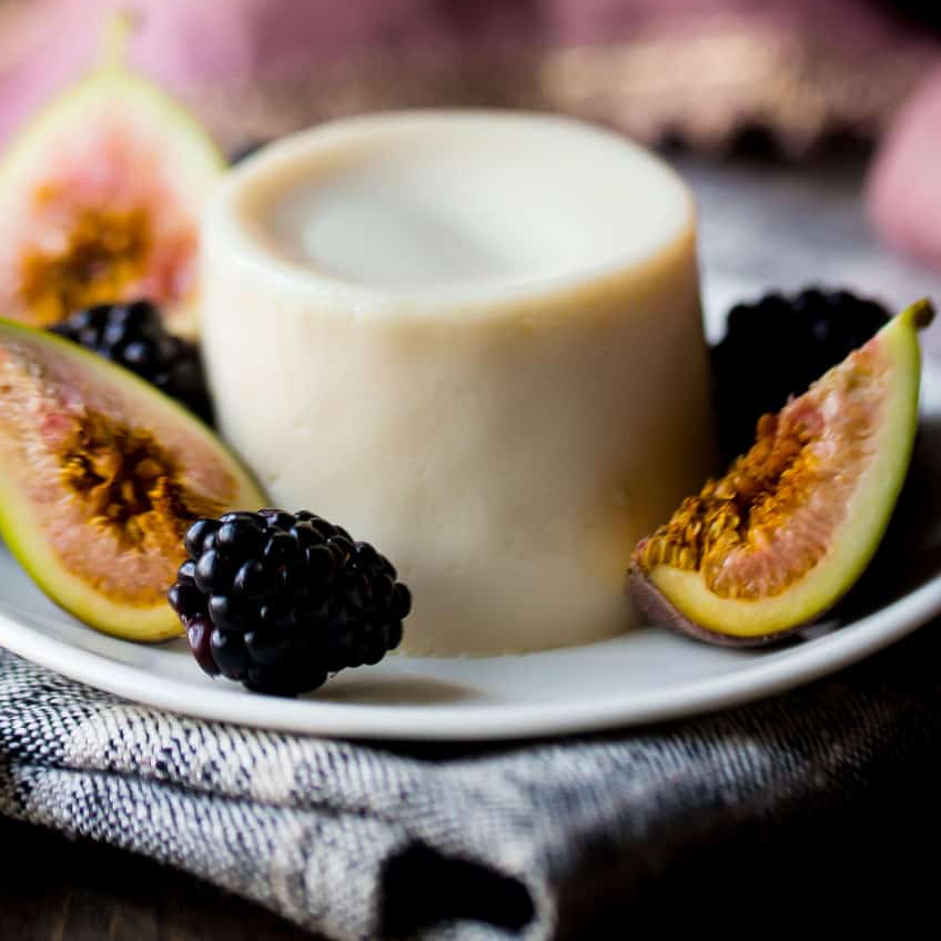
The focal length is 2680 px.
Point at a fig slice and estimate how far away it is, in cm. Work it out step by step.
Location: (792, 503)
Endpoints: (683, 631), (931, 306)
Size in pixels = sqrt((931 - 683)^2 + (631 - 306)^2) = 409 px
True size: about 5.1 cm
Depth = focal length * true size / size in pixels = 2680 * 5.1 / 409 = 33.4 cm
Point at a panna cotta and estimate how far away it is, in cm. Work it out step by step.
Location: (465, 356)
Endpoints: (312, 131), (633, 620)
Size in pixels = sqrt((633 - 312)^2 + (620 - 131)^2) = 585 px
True size: about 7.5 cm
Depth = focal length * true size / size in pixels = 2680 * 7.5 / 585 = 34.4 cm
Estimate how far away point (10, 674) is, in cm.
33.1
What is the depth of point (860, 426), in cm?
33.3
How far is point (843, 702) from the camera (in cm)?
31.4
